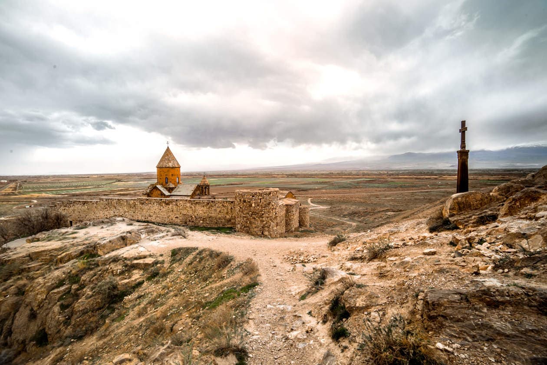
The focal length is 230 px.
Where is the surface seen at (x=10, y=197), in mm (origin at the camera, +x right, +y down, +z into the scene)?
(-53180, 3030, 46906)

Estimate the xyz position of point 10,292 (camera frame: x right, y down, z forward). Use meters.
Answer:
(-11.28, 4.71, 9.95)

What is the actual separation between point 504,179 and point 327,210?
54.2m

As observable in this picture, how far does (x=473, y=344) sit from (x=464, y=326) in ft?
0.99

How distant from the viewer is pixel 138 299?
324 inches

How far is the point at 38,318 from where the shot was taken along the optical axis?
890 centimetres

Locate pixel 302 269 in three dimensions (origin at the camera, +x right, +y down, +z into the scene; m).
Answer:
(0.97, 2.87, 7.68)

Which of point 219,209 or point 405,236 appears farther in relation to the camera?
point 219,209

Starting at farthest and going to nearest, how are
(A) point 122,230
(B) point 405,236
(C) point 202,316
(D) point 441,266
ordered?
(A) point 122,230
(B) point 405,236
(C) point 202,316
(D) point 441,266

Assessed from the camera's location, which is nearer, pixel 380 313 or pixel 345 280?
pixel 380 313

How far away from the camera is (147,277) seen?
9211mm

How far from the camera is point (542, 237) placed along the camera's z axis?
4176 millimetres

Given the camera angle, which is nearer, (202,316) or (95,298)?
(202,316)

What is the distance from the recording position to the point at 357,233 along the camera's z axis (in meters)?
10.6

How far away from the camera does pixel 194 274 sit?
28.8 feet

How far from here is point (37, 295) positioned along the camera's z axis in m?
9.41

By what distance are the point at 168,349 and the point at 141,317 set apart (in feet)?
10.4

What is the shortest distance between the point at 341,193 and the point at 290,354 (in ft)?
134

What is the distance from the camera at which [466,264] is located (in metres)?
4.49

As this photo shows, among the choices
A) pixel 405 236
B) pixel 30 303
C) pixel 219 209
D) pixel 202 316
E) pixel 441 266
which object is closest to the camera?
pixel 441 266

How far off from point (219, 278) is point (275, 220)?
6037 millimetres

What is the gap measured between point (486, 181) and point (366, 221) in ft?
161

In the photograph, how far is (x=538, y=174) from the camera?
763cm
